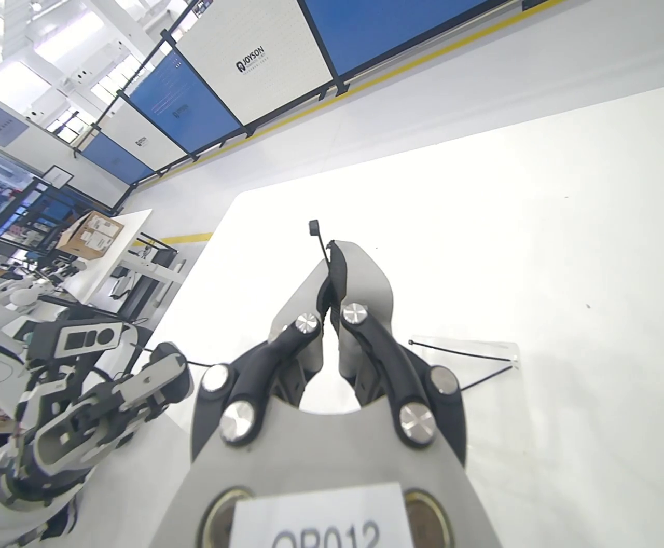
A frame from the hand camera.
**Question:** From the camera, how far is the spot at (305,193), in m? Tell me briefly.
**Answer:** I'd say 0.57 m.

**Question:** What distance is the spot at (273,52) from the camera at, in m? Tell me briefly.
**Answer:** Roughly 2.10 m.

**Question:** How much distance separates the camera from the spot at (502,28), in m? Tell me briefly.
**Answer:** It's 1.50 m away.

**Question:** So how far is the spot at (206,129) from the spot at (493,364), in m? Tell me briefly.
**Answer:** Approximately 3.89 m.

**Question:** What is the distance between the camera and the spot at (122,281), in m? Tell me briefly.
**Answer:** 2.48 m from the camera.

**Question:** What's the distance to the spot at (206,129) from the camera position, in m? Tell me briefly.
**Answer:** 3.08 m or so.

